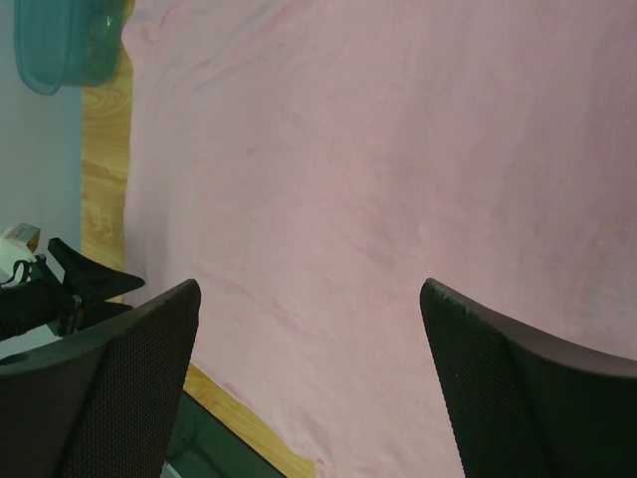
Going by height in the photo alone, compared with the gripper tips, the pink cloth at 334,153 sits higher.
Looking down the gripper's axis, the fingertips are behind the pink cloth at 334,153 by 0.175 m.
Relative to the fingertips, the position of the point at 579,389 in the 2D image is lower.
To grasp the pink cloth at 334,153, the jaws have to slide right.
